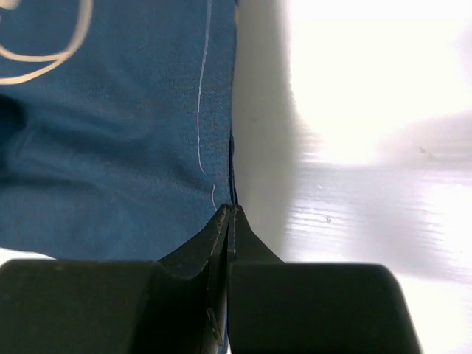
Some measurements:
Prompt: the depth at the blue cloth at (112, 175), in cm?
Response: approximately 23.4 centimeters

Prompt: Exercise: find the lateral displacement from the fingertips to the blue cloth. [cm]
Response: 10.0 centimeters left

